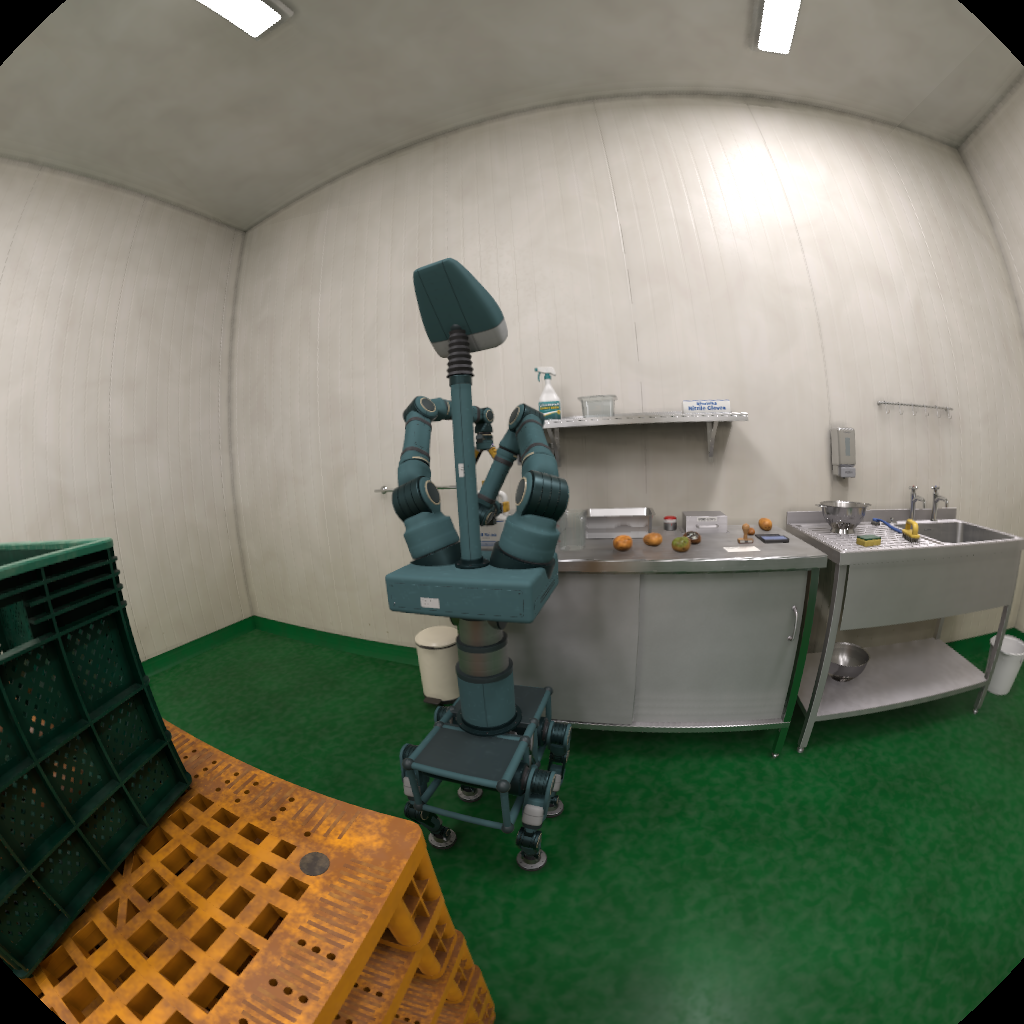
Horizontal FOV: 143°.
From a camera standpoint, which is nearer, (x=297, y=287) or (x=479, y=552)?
(x=479, y=552)

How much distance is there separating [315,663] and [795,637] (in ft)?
8.964

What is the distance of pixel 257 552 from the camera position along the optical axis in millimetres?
2847

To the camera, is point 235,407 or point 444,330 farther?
point 235,407

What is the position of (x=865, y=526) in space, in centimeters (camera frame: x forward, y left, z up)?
(146.3, -171.3, -7.0)

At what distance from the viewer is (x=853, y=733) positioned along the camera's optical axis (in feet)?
3.966

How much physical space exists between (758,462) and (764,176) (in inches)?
66.13

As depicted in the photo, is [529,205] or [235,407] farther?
[235,407]

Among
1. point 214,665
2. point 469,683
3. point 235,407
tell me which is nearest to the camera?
point 469,683

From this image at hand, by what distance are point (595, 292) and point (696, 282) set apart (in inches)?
20.75

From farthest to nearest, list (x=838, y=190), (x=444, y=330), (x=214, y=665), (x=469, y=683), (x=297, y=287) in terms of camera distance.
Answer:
1. (x=297, y=287)
2. (x=214, y=665)
3. (x=838, y=190)
4. (x=469, y=683)
5. (x=444, y=330)

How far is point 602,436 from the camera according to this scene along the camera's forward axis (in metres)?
1.950

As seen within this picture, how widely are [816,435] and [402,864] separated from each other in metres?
2.205

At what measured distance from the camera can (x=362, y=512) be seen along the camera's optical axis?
8.020ft

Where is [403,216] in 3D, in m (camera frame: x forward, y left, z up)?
(2.097, 0.699, 1.905)

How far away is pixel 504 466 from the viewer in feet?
4.267

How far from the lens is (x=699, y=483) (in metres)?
1.834

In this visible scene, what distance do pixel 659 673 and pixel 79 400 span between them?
3.568m

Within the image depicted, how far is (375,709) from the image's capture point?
1.930 meters

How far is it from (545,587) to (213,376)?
3.222 metres

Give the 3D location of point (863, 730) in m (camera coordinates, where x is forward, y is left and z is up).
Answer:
(1.198, -1.624, -1.010)

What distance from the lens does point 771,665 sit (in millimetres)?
1250

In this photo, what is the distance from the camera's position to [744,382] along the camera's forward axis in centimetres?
169.4
